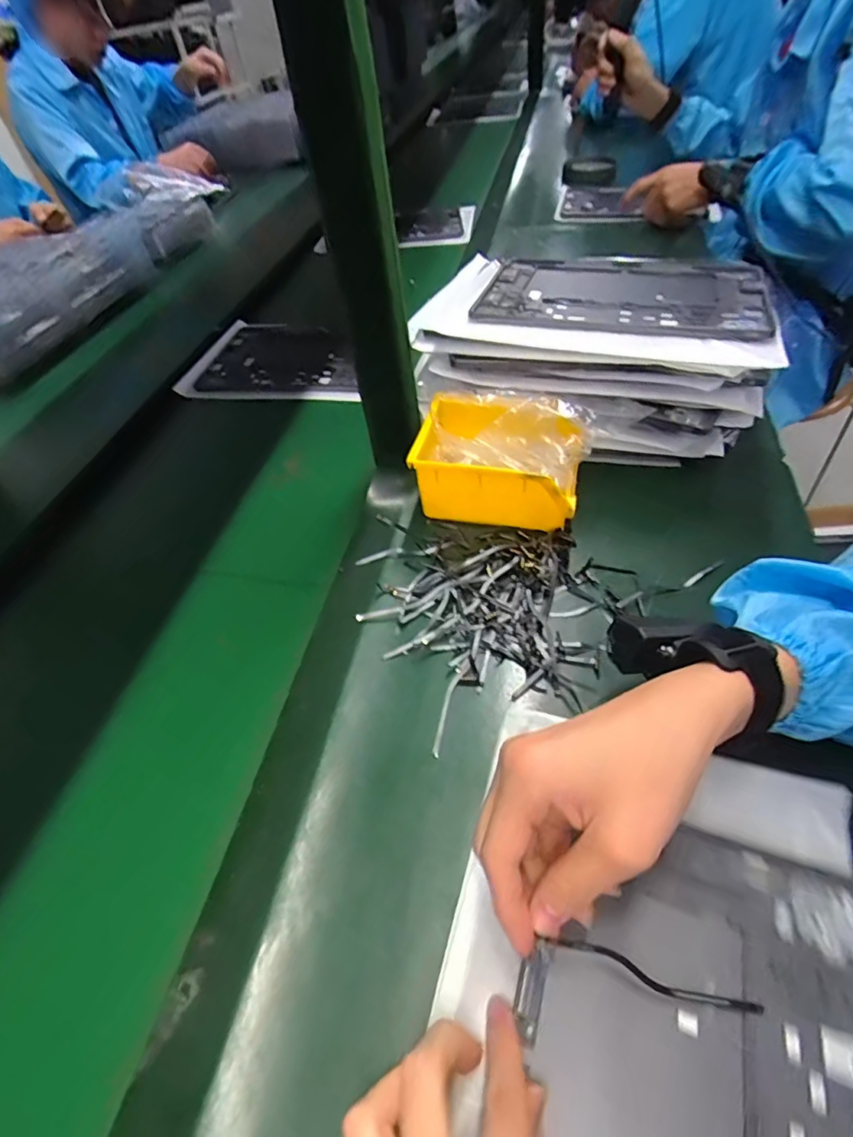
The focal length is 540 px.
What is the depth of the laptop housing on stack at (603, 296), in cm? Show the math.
Edges: (483, 290), (773, 307)
Actual size: about 28.1 cm
Size in the image = sqrt((773 - 483)^2 + (307 - 290)^2) = 290 px
Distance from the camera = focal length * actual size / size in the image = 540 * 28.1 / 290 = 52.3 cm
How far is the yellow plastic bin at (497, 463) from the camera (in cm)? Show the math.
Edges: (406, 459), (582, 459)
Actual size: about 15.6 cm
Size in the image = 582 - 406 = 176 px
Distance from the camera = focal length * actual size / size in the image = 540 * 15.6 / 176 = 47.9 cm
